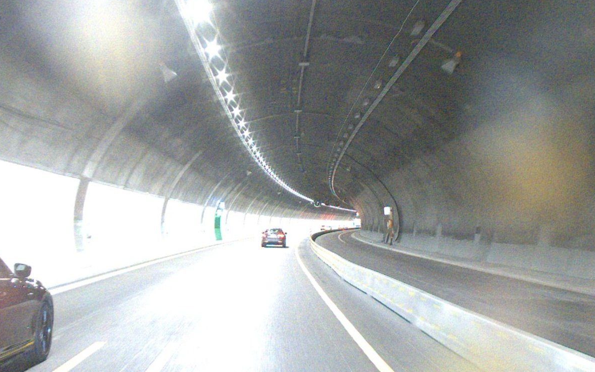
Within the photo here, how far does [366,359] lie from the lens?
9348mm

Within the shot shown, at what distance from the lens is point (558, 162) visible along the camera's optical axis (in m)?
27.2

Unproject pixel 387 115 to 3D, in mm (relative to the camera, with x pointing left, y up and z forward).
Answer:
(-4728, 3506, 42927)

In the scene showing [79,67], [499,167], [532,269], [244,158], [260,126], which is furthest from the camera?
[244,158]

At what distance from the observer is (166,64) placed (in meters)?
26.8

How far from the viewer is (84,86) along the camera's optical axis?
73.9ft

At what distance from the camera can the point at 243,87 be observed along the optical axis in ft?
124

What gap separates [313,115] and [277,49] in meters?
19.2

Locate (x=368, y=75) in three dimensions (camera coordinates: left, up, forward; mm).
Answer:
(-3056, 4512, 35191)

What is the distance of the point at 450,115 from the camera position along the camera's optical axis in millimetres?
34460

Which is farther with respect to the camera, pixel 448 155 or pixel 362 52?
pixel 448 155

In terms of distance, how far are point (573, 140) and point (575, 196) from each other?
210 cm

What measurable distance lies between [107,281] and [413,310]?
11.6 m

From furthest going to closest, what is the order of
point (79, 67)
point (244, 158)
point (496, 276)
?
point (244, 158), point (496, 276), point (79, 67)

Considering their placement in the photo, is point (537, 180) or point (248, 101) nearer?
point (537, 180)

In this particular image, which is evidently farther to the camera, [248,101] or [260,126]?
[260,126]

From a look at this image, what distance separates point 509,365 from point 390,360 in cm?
173

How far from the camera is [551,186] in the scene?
28.6 m

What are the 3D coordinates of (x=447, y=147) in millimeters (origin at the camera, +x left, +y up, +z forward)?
(-7264, 1776, 39474)

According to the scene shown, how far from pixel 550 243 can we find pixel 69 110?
1696cm

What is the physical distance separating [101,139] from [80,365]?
20.0 meters

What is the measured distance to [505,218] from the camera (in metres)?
34.7

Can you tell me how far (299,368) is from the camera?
879cm
